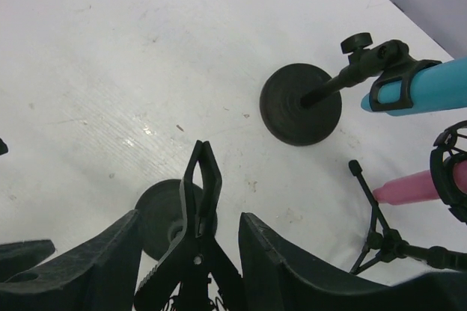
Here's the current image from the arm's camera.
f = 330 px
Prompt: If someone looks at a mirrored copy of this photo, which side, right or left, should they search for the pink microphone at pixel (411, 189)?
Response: Left.

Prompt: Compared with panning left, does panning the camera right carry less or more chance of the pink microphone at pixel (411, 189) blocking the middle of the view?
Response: More.

